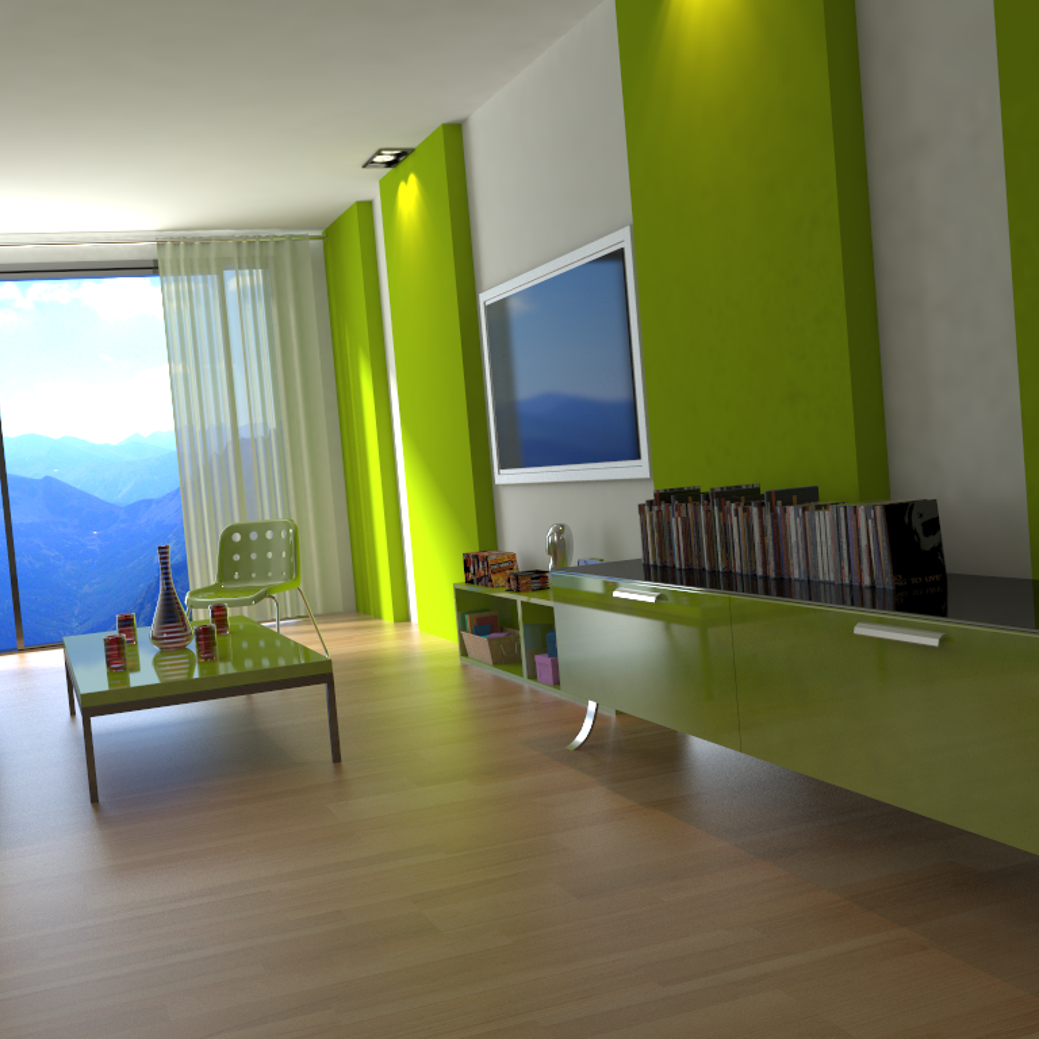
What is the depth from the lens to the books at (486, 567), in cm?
566.9
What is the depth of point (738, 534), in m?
3.435
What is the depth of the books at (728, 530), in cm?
348.7
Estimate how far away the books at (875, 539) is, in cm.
288.3
